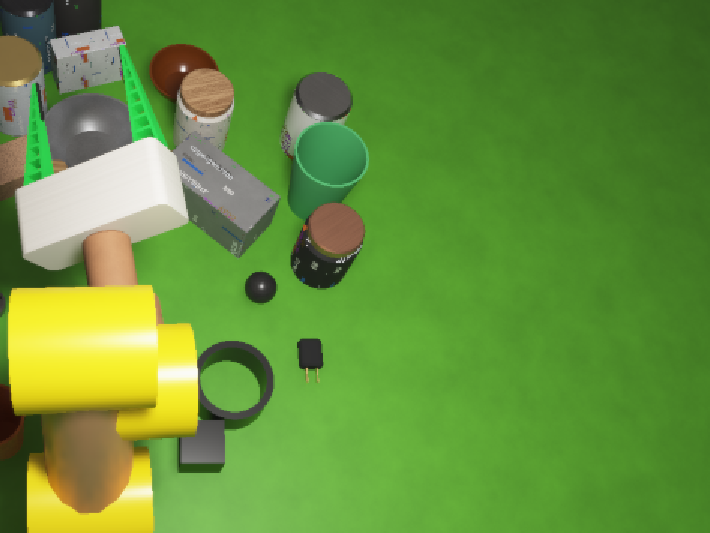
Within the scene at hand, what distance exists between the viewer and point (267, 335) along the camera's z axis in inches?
40.43

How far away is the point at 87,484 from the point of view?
2.199 feet

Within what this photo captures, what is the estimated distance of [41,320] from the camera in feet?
1.929

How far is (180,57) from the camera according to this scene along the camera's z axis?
3.769ft

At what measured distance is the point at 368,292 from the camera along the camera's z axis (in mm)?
1090

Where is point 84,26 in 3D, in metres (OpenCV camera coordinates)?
(-0.351, -0.313, 1.092)

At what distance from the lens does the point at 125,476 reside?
2.289 feet

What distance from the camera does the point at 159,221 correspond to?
2.391 feet

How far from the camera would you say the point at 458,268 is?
3.743 ft

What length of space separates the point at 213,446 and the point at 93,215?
0.314 m

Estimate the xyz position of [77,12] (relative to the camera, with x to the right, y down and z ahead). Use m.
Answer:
(-0.351, -0.322, 1.064)

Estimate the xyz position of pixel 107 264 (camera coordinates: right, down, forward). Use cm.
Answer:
(-20.9, -0.2, 70.3)

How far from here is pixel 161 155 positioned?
72.4 cm
